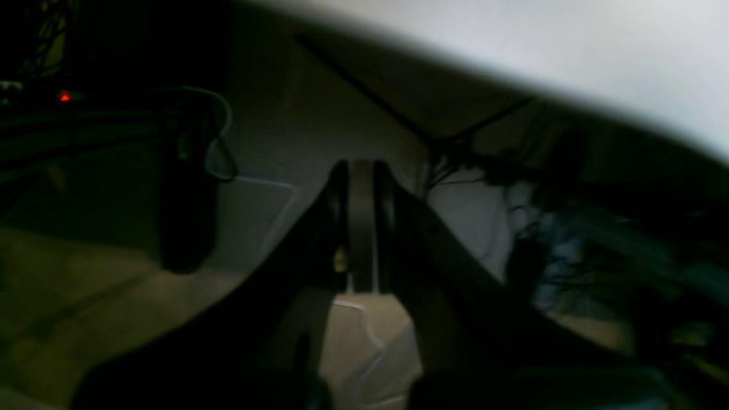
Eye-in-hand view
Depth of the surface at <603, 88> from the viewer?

It's roughly 4.6 inches from the lens.

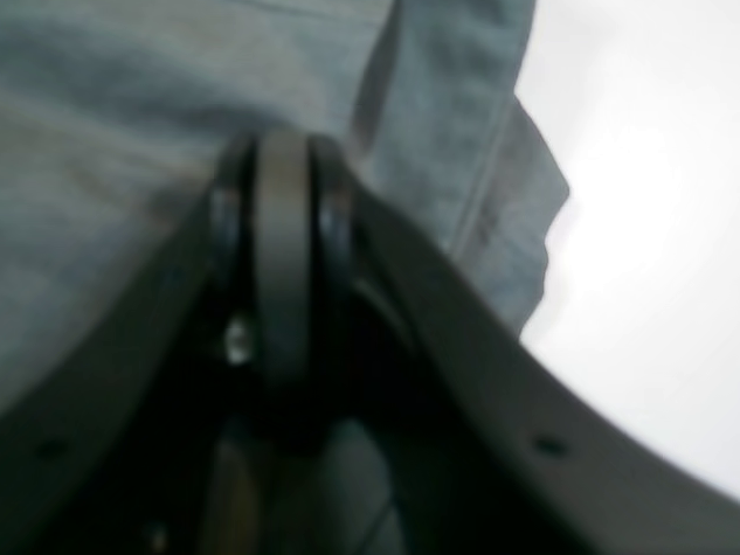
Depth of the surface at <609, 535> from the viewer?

It's roughly 2.0 inches from the lens.

